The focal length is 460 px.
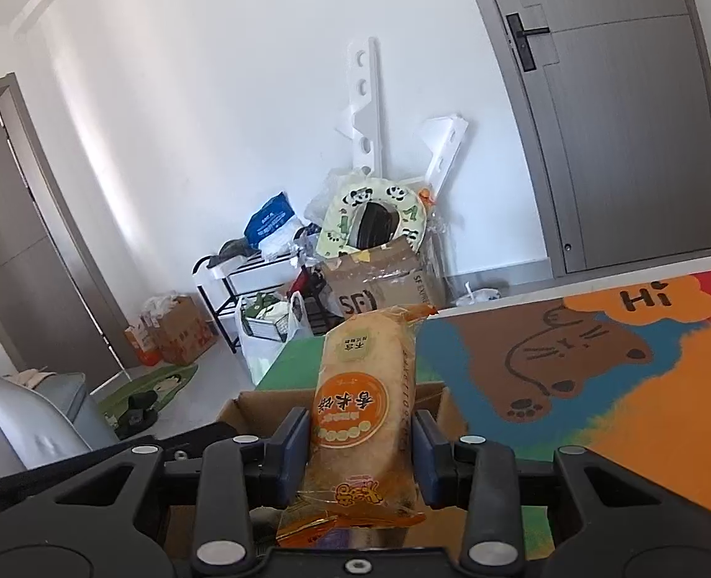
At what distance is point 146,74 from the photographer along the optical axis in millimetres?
1954

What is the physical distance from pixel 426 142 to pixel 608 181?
2.475 feet

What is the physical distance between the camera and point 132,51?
75.19 inches

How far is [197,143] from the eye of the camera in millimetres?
2063

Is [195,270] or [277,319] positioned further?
[195,270]

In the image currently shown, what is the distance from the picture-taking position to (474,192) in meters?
1.821

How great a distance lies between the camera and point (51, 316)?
231.1cm

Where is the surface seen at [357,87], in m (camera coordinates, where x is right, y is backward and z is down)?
(0.009, -1.715, -0.795)

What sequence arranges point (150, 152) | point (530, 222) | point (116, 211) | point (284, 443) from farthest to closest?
point (116, 211) → point (150, 152) → point (530, 222) → point (284, 443)

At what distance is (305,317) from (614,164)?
4.605 feet

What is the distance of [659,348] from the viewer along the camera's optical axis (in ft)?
1.096

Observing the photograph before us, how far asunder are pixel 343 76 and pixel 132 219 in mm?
1452

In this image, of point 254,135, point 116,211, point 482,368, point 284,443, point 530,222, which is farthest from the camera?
point 116,211

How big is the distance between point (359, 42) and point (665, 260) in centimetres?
156.2

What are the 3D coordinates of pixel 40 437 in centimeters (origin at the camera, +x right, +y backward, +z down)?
(-56.7, -66.1, 25.8)

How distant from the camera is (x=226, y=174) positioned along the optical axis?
210.1 centimetres

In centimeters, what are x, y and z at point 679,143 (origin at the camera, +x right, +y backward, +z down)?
(128.0, -145.0, -59.5)

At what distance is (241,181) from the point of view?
2.093 metres

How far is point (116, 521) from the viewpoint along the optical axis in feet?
0.190

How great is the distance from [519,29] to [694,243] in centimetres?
115.0

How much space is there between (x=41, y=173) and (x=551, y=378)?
9.078 feet

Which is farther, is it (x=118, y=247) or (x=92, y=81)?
(x=118, y=247)

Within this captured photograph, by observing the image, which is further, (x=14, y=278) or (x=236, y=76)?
(x=14, y=278)
